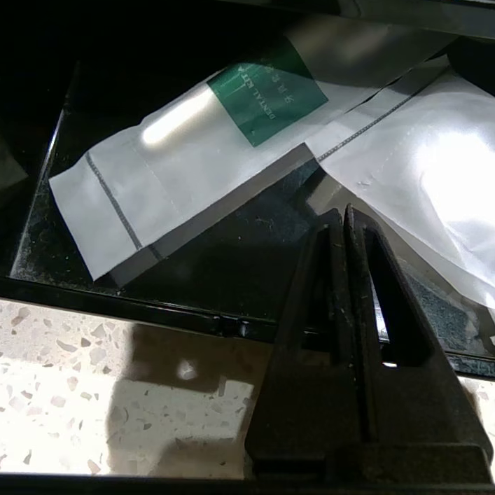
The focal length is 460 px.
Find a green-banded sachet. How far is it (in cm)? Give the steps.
Location: (267, 96)
Edge pixels: (230, 116), (305, 66)
Size in pixels = sqrt((305 - 230)^2 + (116 - 66)^2) = 90 px
Physical size: about 2.8 cm
Distance = focal length * physical size / size in pixels = 460 * 2.8 / 90 = 14.3 cm
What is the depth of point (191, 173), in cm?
13.8
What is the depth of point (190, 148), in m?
0.138
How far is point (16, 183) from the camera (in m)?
0.134
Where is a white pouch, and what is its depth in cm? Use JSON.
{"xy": [486, 194], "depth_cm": 12.2}
